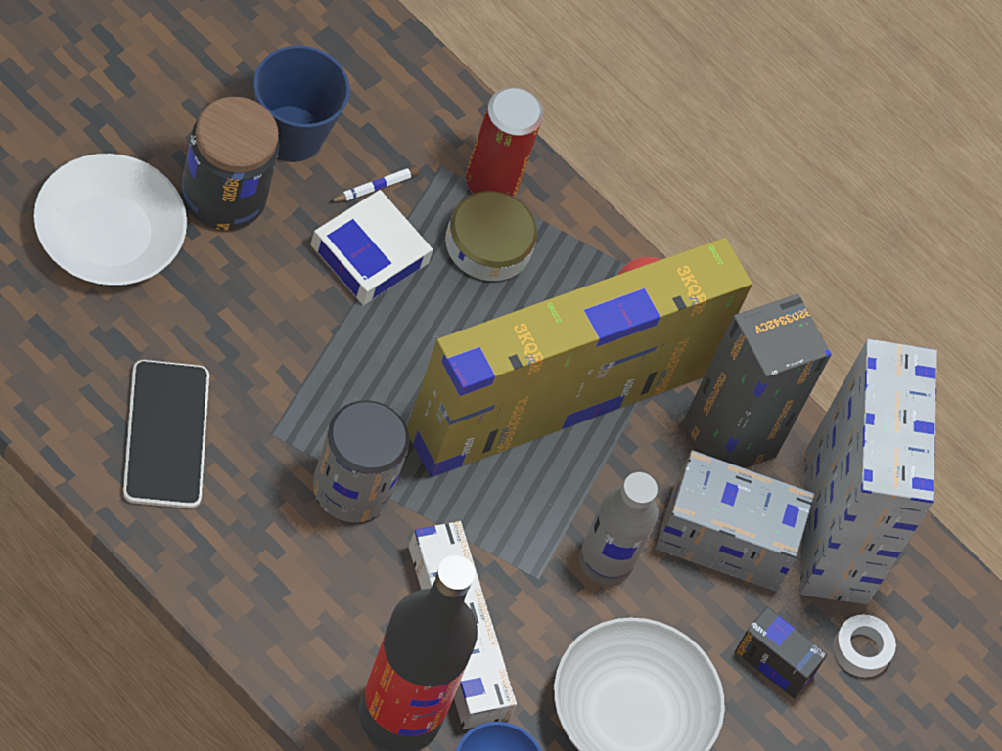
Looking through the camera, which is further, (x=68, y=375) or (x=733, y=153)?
(x=733, y=153)

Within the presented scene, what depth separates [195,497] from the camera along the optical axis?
3293 millimetres

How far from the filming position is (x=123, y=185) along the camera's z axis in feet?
11.266

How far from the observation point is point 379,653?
3.124m

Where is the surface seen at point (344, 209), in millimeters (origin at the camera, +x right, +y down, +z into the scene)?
(-150, -160, 3476)

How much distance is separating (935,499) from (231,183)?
1.180m

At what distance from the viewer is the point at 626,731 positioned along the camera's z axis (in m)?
3.263

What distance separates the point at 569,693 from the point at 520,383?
0.284 meters

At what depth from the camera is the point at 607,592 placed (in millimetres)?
3331

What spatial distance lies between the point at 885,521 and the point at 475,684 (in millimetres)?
394

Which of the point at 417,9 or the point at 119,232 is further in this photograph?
the point at 417,9

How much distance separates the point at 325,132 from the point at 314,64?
71 millimetres

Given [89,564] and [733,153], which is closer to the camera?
[89,564]

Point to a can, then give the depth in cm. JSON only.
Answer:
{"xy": [491, 236], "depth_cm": 344.9}

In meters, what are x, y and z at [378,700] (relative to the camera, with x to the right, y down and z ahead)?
(-0.107, 0.284, 3.157)

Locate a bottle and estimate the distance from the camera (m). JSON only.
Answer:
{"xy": [619, 530], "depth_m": 3.241}

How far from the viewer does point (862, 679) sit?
131.33 inches

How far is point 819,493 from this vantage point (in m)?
3.349

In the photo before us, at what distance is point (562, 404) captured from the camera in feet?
10.977
